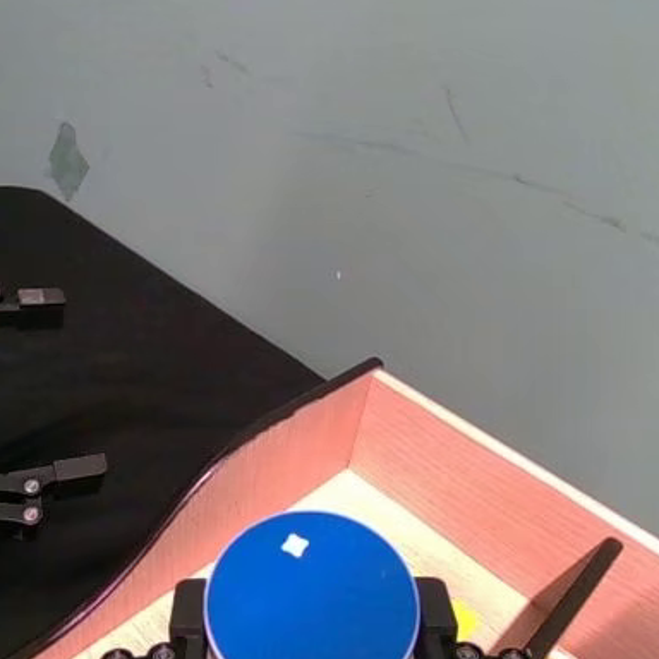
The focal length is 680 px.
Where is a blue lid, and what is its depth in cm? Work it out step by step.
Position in the image: (311, 610)
Edges: (205, 608), (417, 608)
Apparent size = 417 - 205 = 212 px
Physical size ≈ 4.6 cm
Distance = focal length · physical size / apparent size = 680 · 4.6 / 212 = 14.8 cm
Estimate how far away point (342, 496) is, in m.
0.288
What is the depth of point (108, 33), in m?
0.531
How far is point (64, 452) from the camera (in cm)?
40.5
